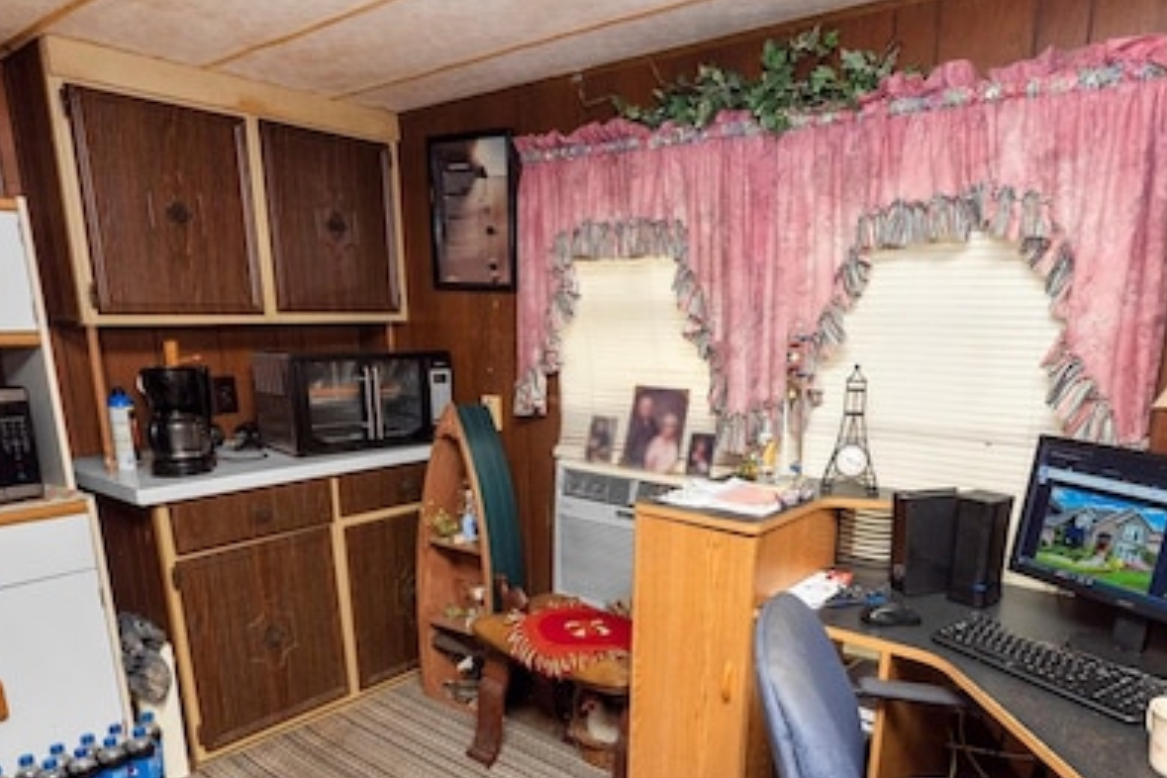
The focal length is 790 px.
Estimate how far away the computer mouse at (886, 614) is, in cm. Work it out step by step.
Endpoints: (858, 616), (921, 617)
True span: about 13.9 cm
Span in the image = sqrt((921 - 858)^2 + (617 - 616)^2) = 63 px
Distance = focal length * true span / span in the image = 790 * 13.9 / 63 = 174.3 cm
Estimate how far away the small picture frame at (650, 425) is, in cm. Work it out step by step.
Endpoints: (664, 387), (649, 473)
True span: about 29.7 cm
Span in the image = sqrt((664 - 649)^2 + (473 - 387)^2) = 87 px
Distance = focal length * true span / span in the image = 790 * 29.7 / 87 = 269.7 cm
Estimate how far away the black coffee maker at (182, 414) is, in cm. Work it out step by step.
Endpoints: (174, 365), (181, 477)
True span: about 36.5 cm
Span in the image = sqrt((181 - 174)^2 + (477 - 365)^2) = 112 px
Distance = focal length * true span / span in the image = 790 * 36.5 / 112 = 257.5 cm
